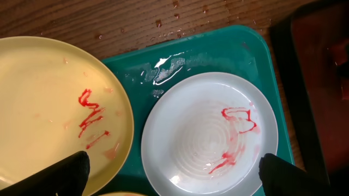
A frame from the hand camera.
Distance from the fingertips to the white plate at pixel 210,136: 15.7 cm.
